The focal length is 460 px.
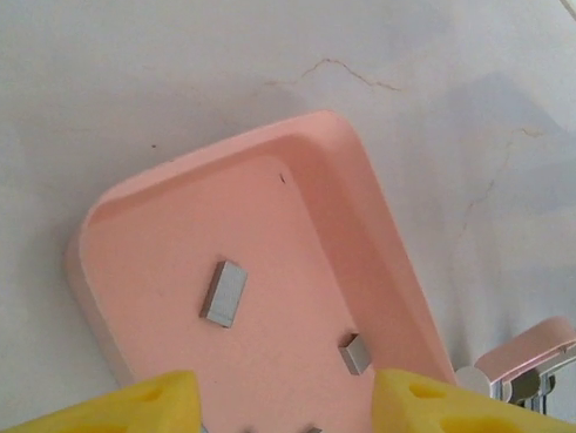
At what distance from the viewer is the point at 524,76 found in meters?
0.454

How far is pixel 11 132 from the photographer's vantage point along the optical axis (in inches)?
6.03

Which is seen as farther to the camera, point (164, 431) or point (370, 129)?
point (370, 129)

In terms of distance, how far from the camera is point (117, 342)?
0.158m

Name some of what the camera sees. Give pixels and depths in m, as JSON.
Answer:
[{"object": "stapler", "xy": [530, 360], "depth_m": 0.262}, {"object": "shallow pink tray", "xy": [137, 244], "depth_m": 0.173}]

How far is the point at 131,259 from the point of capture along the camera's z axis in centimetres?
17.1

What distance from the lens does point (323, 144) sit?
0.208 m

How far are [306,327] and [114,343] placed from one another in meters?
0.093

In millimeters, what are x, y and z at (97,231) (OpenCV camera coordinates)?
(-69, 6, 165)

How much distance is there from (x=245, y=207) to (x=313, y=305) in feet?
0.194

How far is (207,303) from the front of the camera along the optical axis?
7.34 inches

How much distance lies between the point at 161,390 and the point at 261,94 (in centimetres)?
17.4

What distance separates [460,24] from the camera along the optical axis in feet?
1.255

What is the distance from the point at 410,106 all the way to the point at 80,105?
216 mm

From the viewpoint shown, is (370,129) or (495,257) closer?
(370,129)

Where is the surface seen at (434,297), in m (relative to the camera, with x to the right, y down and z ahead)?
(0.093, 0.052, 0.294)

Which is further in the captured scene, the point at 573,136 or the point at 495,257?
the point at 573,136

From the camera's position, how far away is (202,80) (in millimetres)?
207
